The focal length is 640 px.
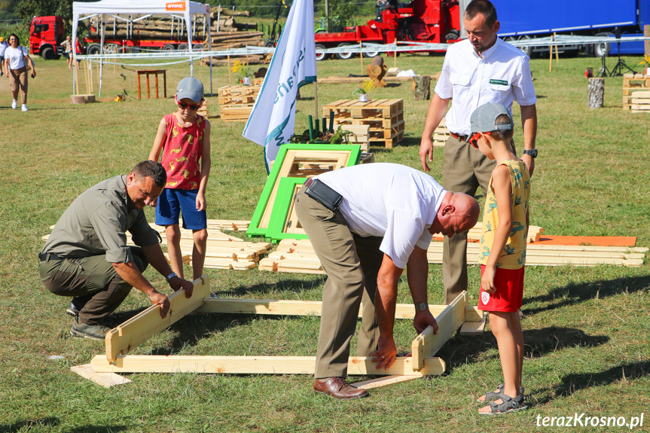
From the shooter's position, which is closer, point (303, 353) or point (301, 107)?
point (303, 353)

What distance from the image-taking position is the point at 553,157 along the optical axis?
11.1 m

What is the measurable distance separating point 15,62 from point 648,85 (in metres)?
17.5

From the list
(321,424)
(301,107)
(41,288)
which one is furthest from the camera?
(301,107)

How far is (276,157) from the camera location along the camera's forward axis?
27.2ft

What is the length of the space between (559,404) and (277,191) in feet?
15.9

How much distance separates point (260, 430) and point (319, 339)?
2.09ft

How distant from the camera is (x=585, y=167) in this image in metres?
10.2

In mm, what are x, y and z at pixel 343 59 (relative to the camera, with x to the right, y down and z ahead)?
(960, -8324, 33781)

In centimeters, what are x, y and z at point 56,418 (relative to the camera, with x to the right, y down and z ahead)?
(-154, 116, 365)

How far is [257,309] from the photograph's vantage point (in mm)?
5176

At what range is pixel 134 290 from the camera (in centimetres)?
595

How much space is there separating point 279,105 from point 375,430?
5491 mm

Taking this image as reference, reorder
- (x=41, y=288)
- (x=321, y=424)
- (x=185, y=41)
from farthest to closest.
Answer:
(x=185, y=41) > (x=41, y=288) > (x=321, y=424)

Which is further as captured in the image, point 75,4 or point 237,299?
point 75,4

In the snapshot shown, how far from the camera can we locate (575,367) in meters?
4.19

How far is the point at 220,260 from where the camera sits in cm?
660

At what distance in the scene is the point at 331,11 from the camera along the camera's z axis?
42906 millimetres

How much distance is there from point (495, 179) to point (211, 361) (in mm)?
2153

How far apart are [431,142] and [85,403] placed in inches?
128

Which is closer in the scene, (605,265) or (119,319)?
(119,319)

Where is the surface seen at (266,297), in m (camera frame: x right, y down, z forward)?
(-0.53, 0.73, 5.73)

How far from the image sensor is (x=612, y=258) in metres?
6.26
